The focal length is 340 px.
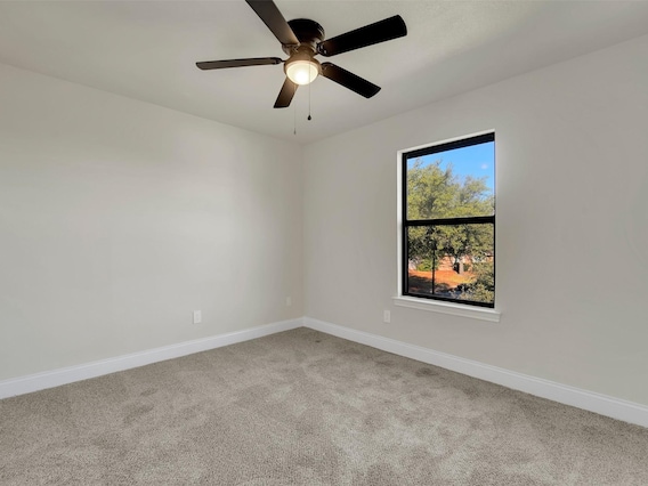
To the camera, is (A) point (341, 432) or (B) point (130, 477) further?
(A) point (341, 432)

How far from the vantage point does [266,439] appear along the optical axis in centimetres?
196

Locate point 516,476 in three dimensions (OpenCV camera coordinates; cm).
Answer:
(95, 116, 172)

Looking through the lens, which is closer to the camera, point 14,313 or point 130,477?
point 130,477

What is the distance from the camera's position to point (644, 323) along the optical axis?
224cm

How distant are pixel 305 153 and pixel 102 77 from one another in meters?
2.45

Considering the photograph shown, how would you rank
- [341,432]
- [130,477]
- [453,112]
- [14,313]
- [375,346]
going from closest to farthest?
[130,477], [341,432], [14,313], [453,112], [375,346]

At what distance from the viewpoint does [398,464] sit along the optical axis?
70.0 inches

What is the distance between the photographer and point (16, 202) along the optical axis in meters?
2.43

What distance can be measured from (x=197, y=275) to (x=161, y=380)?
1087 millimetres

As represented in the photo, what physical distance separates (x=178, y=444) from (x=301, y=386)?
3.37 feet

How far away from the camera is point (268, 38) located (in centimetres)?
212

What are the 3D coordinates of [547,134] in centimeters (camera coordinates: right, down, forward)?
(165, -81, 259)

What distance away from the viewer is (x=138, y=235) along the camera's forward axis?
120 inches

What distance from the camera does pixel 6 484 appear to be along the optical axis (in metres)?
1.55

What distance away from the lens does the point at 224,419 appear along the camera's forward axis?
7.12 ft

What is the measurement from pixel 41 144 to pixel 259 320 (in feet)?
8.81

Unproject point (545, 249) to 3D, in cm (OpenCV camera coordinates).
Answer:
(166, 5, 261)

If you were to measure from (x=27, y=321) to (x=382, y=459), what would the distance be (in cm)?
273

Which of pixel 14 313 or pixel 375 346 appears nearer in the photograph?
pixel 14 313

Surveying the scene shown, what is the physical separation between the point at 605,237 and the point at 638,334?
643mm

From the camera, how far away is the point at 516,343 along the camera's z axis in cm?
274

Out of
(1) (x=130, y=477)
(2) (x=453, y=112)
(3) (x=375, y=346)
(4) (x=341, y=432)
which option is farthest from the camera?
(3) (x=375, y=346)
